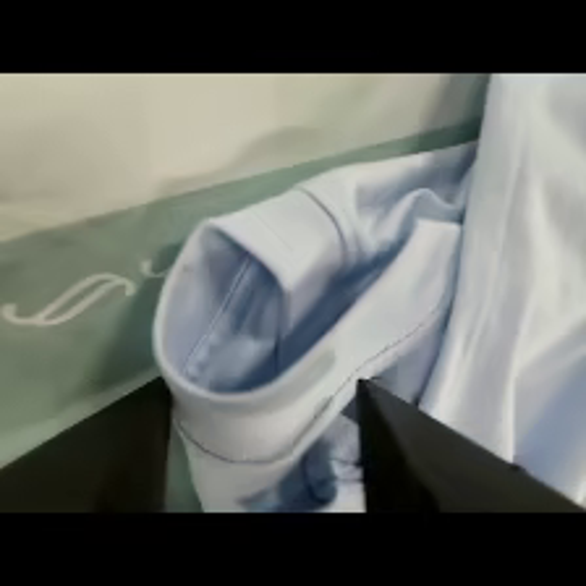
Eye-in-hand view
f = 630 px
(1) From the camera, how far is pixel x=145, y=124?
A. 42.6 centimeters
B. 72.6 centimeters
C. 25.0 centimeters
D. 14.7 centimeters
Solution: D
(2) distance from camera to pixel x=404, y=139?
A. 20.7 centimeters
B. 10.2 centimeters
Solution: A
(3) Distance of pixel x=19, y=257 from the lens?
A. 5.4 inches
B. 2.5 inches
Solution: A
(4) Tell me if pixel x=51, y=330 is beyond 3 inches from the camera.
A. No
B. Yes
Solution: B
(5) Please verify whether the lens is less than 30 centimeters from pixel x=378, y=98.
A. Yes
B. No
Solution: A
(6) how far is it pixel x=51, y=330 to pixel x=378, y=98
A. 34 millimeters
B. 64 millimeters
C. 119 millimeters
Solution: C
